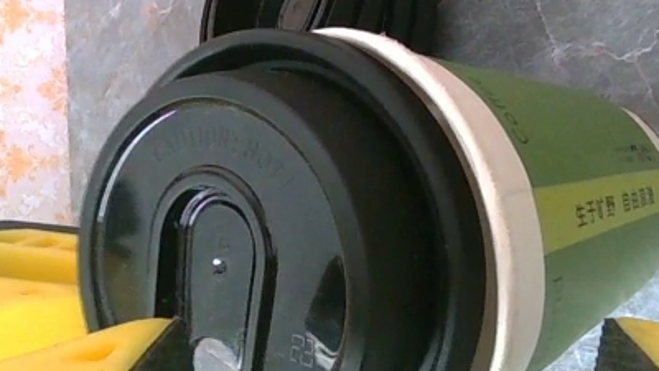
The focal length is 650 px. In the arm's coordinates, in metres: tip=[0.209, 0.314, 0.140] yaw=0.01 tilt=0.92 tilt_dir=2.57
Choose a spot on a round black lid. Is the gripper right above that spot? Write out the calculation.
Round black lid: pixel (279, 201)
Where the gripper would land: (393, 347)
Error right in the image ≈ -0.016 m
Error up in the image ≈ 0.020 m
Image right, in the arm's axes = (cos(yaw), sin(yaw)) = (cos(0.01), sin(0.01)) = (1.000, 0.010)
Image up, in the arm's axes = (-sin(yaw), cos(yaw)) = (-0.010, 1.000)
Move = error right · image right + error up · image up = -0.016 · (1.000, 0.010) + 0.020 · (-0.010, 1.000) = (-0.016, 0.020) m
Target = tip + move = (0.209, 0.314) + (-0.016, 0.020) = (0.193, 0.334) m
Distance to move = √((-0.016)² + 0.020²) = 0.026 m
Lined up (within 0.02 m)? 0.026 ≥ 0.02, so no
